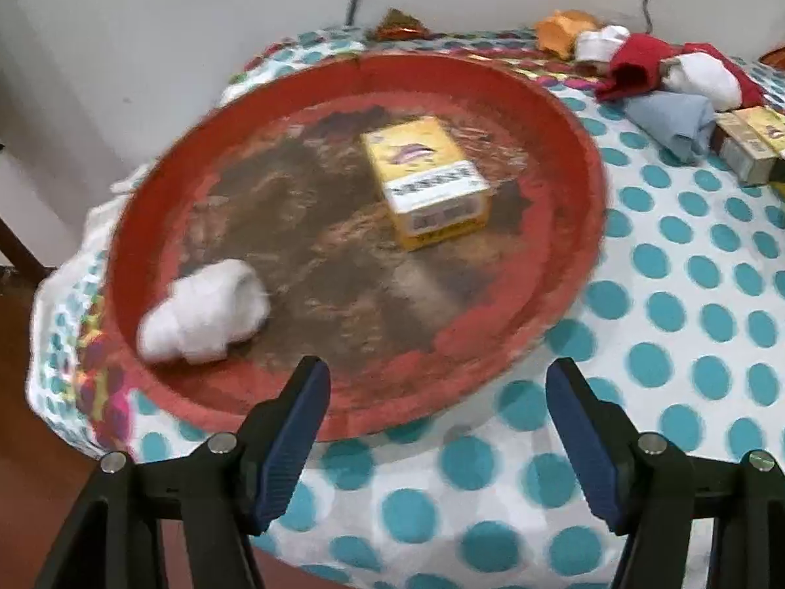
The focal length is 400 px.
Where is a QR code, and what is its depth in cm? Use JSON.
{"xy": [467, 207], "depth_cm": 21.7}
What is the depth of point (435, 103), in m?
0.330
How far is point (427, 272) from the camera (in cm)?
21.7
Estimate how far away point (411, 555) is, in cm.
12.7
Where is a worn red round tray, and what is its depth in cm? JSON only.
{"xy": [270, 183], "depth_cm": 28.2}
